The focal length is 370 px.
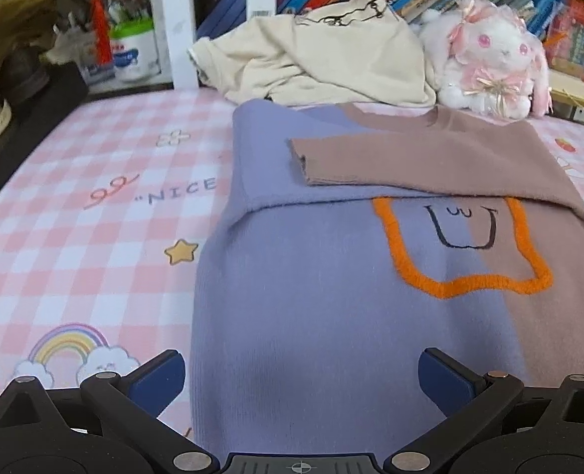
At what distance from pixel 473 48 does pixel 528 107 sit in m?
0.139

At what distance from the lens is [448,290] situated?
231mm

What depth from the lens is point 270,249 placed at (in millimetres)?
261

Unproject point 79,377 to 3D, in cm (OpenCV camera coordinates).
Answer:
(-13.3, 8.5, 19.2)

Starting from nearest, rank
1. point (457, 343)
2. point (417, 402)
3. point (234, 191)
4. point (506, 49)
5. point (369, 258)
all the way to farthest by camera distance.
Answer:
1. point (417, 402)
2. point (457, 343)
3. point (369, 258)
4. point (234, 191)
5. point (506, 49)

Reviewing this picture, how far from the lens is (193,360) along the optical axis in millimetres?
191

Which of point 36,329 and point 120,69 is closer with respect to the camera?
point 36,329

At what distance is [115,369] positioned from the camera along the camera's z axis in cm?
19.8

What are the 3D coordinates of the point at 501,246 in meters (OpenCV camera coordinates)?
(0.166, 0.005, 0.263)

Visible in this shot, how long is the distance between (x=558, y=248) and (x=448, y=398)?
243mm

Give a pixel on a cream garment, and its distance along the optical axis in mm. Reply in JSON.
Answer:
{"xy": [322, 59], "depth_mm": 462}

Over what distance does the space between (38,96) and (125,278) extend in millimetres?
381

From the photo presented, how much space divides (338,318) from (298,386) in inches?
1.99

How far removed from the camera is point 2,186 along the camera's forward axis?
1.144 feet

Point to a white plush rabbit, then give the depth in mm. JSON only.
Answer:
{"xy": [486, 64], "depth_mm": 421}

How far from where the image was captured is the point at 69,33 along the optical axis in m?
0.557

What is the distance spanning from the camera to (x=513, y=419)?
0.245ft

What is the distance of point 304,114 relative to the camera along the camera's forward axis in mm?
394

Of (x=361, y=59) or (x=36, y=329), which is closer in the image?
(x=36, y=329)
